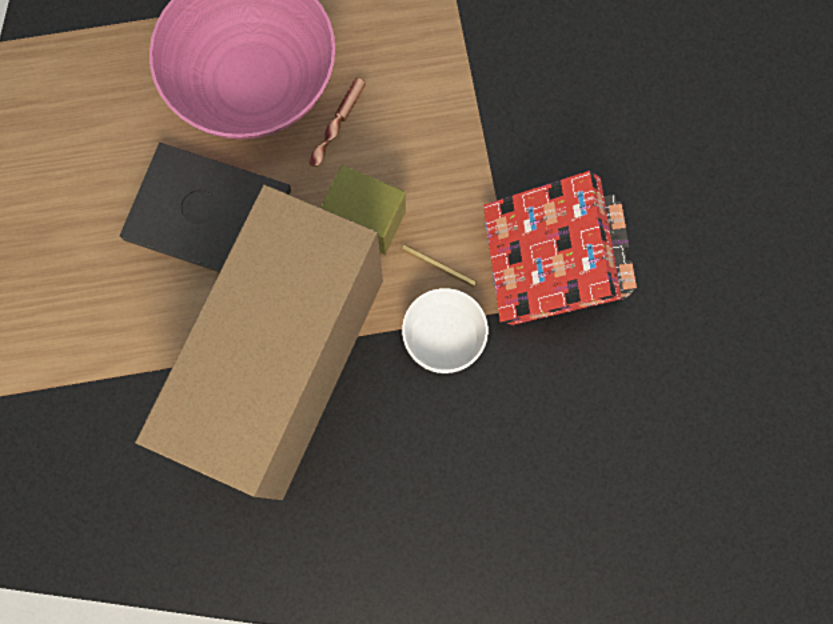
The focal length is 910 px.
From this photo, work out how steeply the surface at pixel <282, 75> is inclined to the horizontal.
Approximately 1 deg.

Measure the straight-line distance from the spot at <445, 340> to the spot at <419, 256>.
Approximately 9 cm.

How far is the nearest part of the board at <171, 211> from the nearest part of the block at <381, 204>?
Approximately 5 cm.

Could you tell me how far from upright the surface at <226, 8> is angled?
Approximately 37 deg.

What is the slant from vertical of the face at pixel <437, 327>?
Approximately 90 deg.

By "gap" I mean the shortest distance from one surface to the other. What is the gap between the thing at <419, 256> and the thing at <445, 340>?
Approximately 2 cm.

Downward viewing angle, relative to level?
Approximately 77 deg.

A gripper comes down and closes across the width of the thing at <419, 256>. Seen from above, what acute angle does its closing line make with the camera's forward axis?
Approximately 28 deg.

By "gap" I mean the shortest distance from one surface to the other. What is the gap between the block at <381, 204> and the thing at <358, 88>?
Approximately 3 cm.

